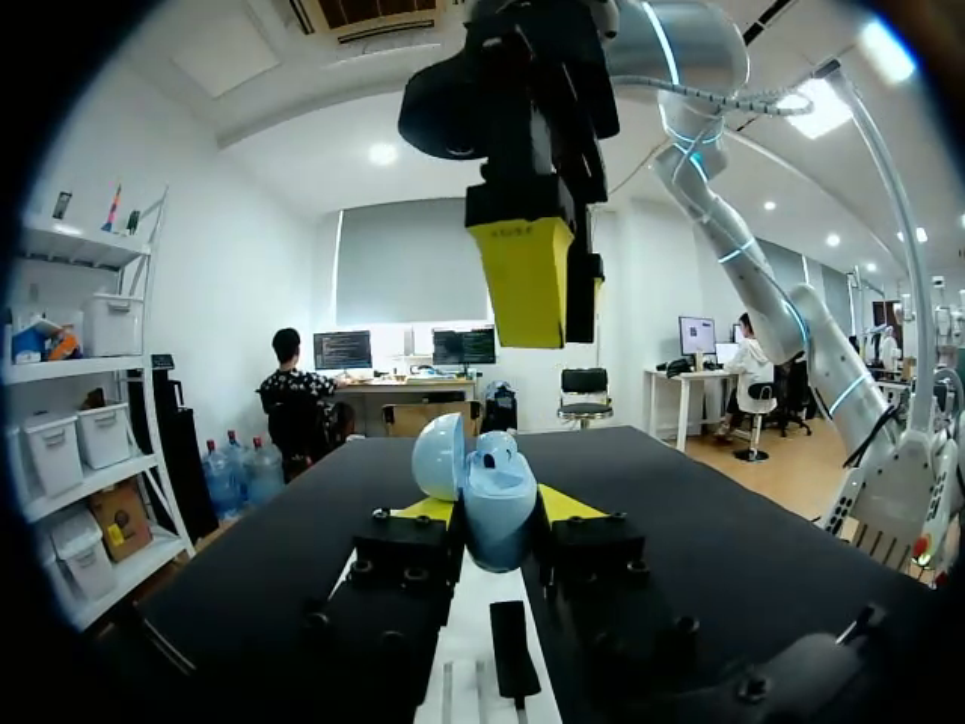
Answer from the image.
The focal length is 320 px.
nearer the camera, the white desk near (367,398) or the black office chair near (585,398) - the black office chair
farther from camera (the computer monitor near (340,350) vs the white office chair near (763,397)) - the computer monitor
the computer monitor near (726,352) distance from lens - 2462 millimeters
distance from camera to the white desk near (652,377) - 2654 millimeters
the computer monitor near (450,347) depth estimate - 2694 millimeters
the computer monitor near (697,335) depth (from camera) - 2483 millimeters
